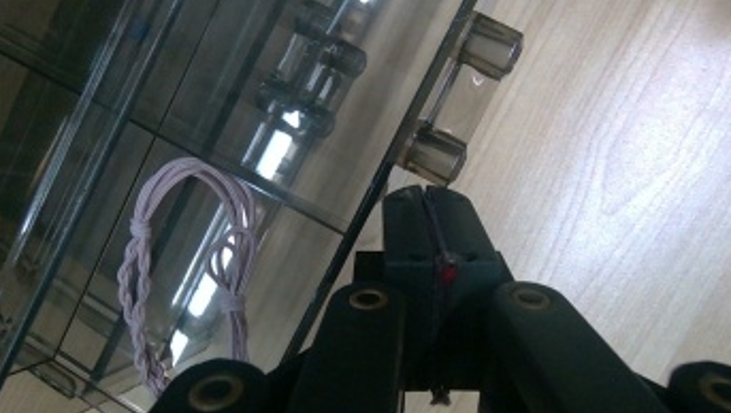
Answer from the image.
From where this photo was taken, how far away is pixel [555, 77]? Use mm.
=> It's 176 mm away.
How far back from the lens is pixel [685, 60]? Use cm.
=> 17 cm.
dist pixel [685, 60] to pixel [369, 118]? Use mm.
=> I'd say 120 mm.
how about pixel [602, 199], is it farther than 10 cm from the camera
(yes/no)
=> yes
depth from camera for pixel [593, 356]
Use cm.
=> Looks like 6 cm.
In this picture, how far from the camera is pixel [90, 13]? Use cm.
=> About 21 cm.
